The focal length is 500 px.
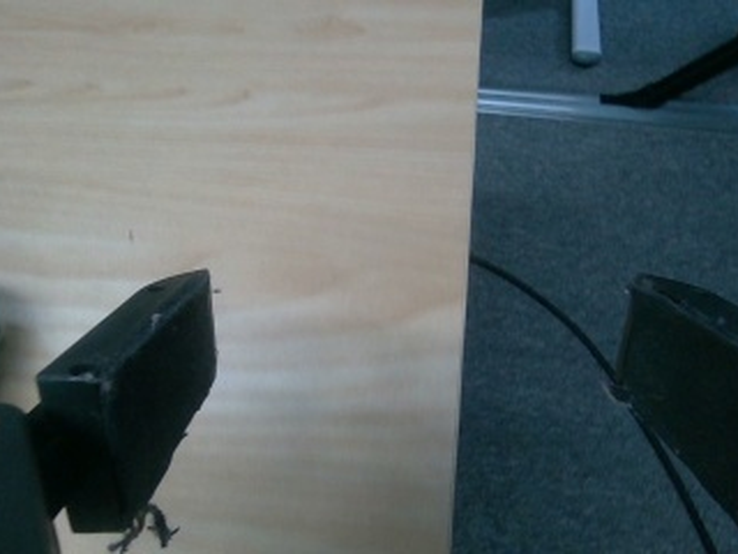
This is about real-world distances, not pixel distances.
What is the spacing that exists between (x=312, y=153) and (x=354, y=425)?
120 millimetres

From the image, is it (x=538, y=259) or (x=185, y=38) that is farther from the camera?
(x=538, y=259)

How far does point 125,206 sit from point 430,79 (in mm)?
151

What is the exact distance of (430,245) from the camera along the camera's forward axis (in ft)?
0.595

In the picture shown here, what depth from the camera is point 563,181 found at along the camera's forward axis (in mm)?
1016

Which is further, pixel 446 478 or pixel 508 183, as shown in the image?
pixel 508 183

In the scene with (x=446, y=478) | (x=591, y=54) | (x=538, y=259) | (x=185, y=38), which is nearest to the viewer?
(x=446, y=478)

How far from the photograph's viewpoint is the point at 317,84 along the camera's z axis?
24.5 centimetres

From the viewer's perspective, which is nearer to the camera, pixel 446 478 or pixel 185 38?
pixel 446 478

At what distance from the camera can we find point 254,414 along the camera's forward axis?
0.146m

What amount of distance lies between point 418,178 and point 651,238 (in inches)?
34.42

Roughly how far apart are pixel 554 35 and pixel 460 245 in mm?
1401

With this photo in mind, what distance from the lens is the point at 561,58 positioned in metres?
1.275

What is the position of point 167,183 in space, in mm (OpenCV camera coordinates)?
(-84, -39, 207)

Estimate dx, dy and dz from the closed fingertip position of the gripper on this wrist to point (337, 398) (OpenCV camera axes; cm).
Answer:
(-1.7, 2.9, 3.6)

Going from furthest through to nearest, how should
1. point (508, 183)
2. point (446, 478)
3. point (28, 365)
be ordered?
point (508, 183) → point (28, 365) → point (446, 478)

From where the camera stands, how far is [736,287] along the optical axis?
33.48 inches

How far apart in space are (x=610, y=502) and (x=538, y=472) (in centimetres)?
9.9

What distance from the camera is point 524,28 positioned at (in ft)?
4.488

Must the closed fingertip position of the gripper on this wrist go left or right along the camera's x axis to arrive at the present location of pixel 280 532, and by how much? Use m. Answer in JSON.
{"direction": "left", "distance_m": 0.031}

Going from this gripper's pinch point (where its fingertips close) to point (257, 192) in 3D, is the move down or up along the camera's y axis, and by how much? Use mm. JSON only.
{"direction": "up", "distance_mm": 40}

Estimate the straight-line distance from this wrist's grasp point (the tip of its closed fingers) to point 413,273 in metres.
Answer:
0.063

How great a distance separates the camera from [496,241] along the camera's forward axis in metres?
0.933

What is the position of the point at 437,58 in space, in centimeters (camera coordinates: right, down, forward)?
(3.5, -11.1, 25.4)

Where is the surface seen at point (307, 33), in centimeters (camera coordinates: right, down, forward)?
(-3.4, -13.4, 27.4)

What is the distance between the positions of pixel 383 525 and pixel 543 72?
1324 mm

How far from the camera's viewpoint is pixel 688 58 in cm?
124.7
